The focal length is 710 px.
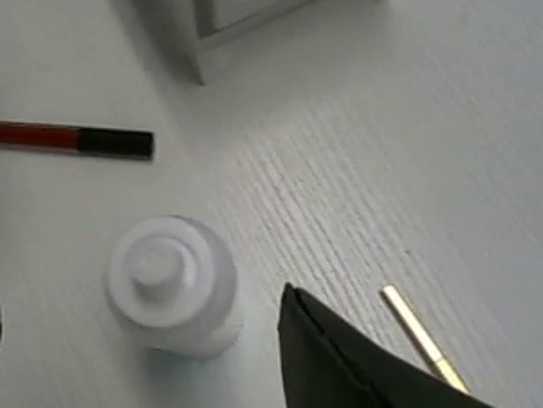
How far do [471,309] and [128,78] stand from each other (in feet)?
0.678

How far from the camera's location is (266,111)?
0.369m

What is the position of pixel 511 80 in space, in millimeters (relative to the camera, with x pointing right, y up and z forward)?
(118, 61, 375)

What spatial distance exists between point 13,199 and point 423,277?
0.209 m

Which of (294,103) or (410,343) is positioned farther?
(294,103)

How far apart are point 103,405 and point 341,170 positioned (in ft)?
0.539

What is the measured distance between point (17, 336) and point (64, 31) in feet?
0.547

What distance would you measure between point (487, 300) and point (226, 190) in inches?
5.30

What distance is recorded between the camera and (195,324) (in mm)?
216

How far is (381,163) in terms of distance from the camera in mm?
363

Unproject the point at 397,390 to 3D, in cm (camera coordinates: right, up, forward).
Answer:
(1.6, -2.4, 9.4)

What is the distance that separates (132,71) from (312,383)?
0.280m

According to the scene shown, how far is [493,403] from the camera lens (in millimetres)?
336

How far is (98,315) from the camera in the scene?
1.119ft

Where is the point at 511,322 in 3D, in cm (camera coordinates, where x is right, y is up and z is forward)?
(11.0, -5.5, 34.5)

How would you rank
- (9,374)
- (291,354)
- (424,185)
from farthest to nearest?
(424,185)
(9,374)
(291,354)

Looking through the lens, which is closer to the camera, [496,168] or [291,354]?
[291,354]

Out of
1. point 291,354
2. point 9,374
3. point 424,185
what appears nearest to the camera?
point 291,354

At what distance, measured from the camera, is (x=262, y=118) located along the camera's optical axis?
0.368m

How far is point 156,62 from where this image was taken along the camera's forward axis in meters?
0.375

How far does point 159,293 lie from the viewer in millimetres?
204

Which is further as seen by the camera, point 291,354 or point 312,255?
point 312,255

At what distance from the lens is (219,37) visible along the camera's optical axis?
363 millimetres
